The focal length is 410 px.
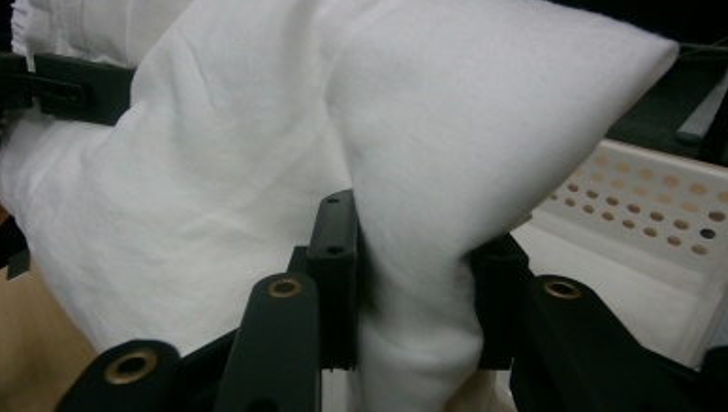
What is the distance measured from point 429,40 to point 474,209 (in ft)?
0.121

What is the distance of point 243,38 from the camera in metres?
0.120

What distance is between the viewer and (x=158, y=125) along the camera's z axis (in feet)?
0.493

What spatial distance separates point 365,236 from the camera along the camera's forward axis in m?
0.090

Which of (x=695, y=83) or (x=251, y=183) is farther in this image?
(x=695, y=83)

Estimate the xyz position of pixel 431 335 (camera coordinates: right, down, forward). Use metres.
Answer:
(0.014, 0.026, 0.083)

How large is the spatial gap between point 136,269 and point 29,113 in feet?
0.373

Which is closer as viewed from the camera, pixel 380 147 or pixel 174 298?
pixel 380 147

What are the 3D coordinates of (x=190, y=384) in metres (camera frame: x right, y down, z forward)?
(-0.027, 0.028, 0.063)

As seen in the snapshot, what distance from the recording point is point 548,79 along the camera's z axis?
0.070 meters

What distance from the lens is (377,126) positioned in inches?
3.59

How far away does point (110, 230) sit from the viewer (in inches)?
5.57

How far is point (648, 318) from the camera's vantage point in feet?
0.912

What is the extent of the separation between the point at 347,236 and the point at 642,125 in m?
1.692

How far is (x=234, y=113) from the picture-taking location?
12.4 centimetres

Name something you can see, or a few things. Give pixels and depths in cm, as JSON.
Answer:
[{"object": "basket", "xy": [655, 217], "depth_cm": 29.5}, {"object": "cloth", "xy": [411, 170], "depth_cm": 8.3}]

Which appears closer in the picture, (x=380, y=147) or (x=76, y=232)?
(x=380, y=147)

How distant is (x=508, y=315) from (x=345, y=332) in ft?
0.102
